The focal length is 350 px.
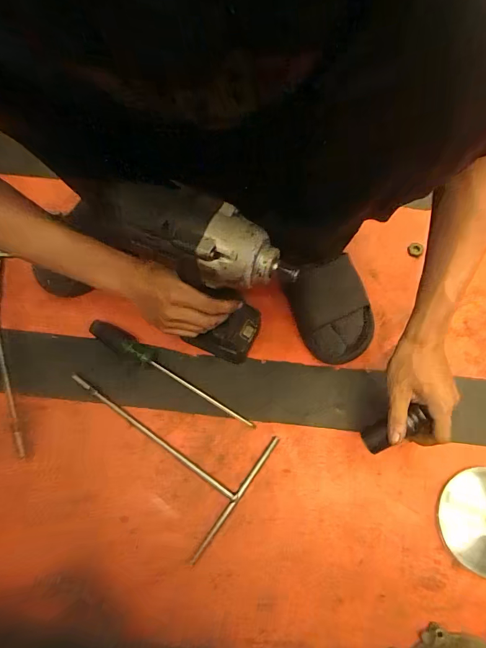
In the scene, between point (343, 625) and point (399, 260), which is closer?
point (343, 625)

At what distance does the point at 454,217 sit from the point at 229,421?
37.6 cm

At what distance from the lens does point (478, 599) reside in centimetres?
38.9

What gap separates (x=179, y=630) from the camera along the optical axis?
15.74 inches

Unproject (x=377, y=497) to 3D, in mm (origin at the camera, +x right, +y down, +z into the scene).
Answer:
(185, 237, 443)

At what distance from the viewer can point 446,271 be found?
14.33 inches

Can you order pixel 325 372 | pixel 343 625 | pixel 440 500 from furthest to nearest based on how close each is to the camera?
pixel 325 372, pixel 440 500, pixel 343 625

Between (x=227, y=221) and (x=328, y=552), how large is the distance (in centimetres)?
42.1

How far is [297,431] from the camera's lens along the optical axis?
1.607 feet

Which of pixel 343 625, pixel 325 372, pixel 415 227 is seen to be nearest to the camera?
pixel 343 625

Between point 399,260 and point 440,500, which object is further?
point 399,260

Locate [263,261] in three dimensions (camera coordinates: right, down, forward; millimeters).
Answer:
(20, -53, 319)

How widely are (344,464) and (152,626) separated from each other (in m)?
0.321

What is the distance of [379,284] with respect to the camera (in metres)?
0.577

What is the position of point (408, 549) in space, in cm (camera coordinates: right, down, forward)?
(21.8, 29.6, 41.6)

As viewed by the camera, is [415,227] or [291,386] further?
[415,227]

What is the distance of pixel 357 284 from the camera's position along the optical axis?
1.706 feet

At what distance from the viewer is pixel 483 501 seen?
0.415 metres

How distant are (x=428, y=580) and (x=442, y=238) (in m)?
0.421

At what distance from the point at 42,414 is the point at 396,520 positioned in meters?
0.524

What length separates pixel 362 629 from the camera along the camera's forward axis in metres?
0.382

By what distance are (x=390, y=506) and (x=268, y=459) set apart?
0.176m

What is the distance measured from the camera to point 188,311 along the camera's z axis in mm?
420
